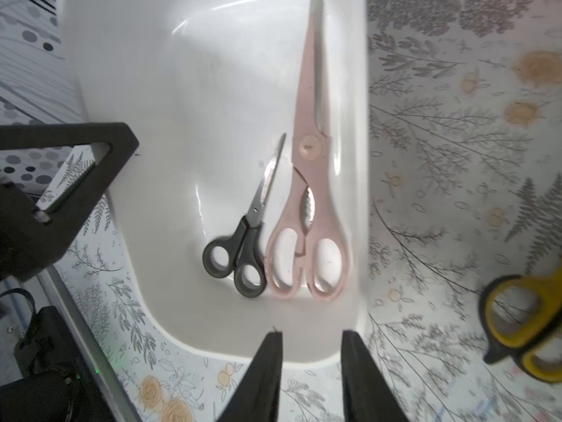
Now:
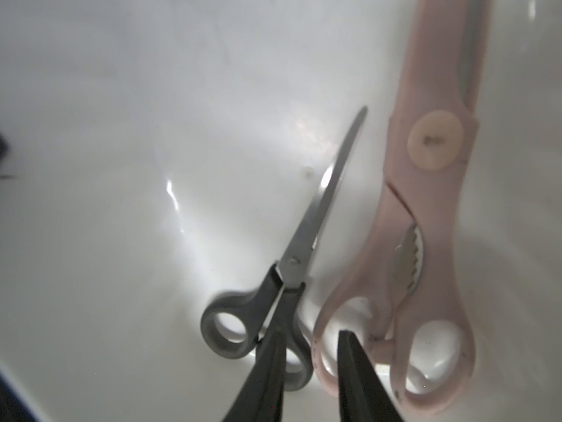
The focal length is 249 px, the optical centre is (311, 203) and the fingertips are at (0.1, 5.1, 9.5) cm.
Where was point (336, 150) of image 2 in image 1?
[274, 152]
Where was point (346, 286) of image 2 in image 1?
[280, 226]
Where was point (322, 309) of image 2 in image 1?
[269, 239]
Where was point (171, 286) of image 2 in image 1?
[188, 231]
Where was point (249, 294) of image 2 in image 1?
[230, 235]
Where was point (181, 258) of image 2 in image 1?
[195, 215]
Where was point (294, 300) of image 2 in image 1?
[255, 234]
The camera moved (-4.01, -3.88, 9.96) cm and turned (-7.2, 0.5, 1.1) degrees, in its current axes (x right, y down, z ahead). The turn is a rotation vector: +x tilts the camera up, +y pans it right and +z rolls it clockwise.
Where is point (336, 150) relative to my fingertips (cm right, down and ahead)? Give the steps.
Same point in image 1: (274, 152)
Lens distortion: small
Corrected for the turn = (274, 152) rotated by (7.2, -0.5, -1.1) degrees = (269, 119)
Parallax in x = 269 - 336 = -67 px
Pixels from centre = 269 - 311 = -42 px
Depth = (focal length * move right - pixels from centre * move ahead) / parallax = (249 * (-4.01) - (-42) * 9.96) / (-67) = (-998.49 - (-418.32)) / (-67) = -580.17 / (-67) = 8.7 cm
Right of the camera = (x - centre x) * depth / focal length = (336 - 311) * 8.7 / 249 = 0.9 cm
Down from the camera = (y - centre y) * depth / focal length = (150 - 203) * 8.7 / 249 = -1.9 cm
Offset = (right, down, depth) - fingertips = (0.9, -1.9, 8.7) - (0.1, 5.1, 9.5) = (0.8, -7.0, -0.8) cm
Between the fingers? no
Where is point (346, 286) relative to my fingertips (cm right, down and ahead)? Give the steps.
Same point in image 1: (280, 226)
Lens distortion: small
Corrected for the turn = (280, 226) rotated by (7.2, -0.5, -1.1) degrees = (278, 195)
Parallax in y = 195 - 286 = -91 px
Pixels from centre = 195 - 203 = -8 px
Depth = (focal length * move down - pixels from centre * move ahead) / parallax = (249 * (-3.88) - (-8) * 9.96) / (-91) = (-966.12 - (-79.68)) / (-91) = -886.44 / (-91) = 9.7 cm
Right of the camera ≈ 1.4 cm
Down from the camera ≈ 3.0 cm
Offset = (right, down, depth) - fingertips = (1.4, 3.0, 9.7) - (0.1, 5.1, 9.5) = (1.3, -2.1, 0.2) cm
Between the fingers? maybe
